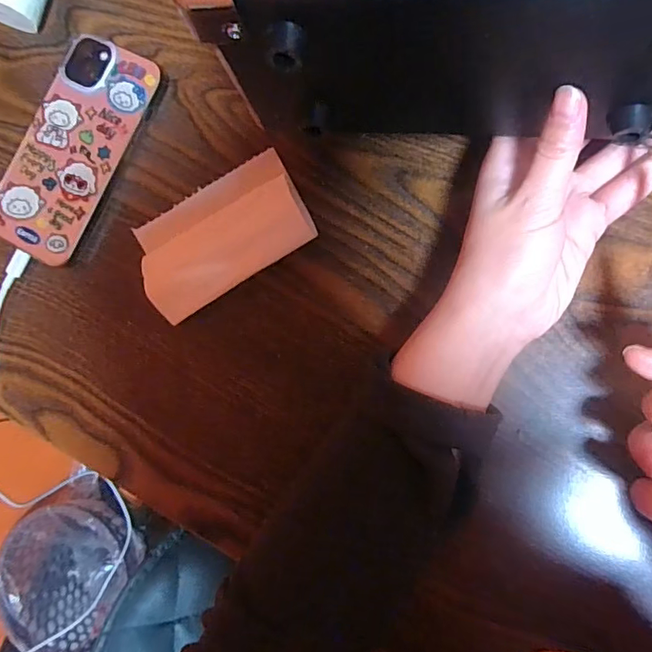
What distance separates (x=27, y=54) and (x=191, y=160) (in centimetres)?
14.4

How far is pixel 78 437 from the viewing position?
0.308 m

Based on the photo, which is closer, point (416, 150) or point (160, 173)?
point (416, 150)

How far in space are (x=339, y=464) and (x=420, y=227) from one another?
0.462 ft

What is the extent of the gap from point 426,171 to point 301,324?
0.115m

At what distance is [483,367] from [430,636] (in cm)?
14.4

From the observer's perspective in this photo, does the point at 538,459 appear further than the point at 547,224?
Yes

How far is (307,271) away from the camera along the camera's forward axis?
29.4 cm

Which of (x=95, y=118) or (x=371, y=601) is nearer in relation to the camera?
(x=371, y=601)

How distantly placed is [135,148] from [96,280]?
8.6cm

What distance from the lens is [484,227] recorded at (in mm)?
222

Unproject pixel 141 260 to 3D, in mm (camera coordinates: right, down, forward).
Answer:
(-111, -41, 307)

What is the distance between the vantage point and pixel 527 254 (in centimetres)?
21.2

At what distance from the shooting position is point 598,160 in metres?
0.232

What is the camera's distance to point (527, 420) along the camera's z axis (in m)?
0.269

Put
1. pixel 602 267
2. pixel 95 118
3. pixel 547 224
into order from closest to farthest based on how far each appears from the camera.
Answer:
pixel 547 224
pixel 602 267
pixel 95 118

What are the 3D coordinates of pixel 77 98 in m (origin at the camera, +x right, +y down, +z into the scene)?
(-0.154, -0.142, 0.310)

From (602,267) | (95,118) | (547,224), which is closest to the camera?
(547,224)

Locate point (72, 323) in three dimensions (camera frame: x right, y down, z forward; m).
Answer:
(-0.156, -0.003, 0.318)

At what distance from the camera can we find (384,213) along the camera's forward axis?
0.286 metres

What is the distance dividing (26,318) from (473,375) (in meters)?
0.276

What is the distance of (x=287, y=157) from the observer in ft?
0.971

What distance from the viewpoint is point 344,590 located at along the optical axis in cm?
26.3
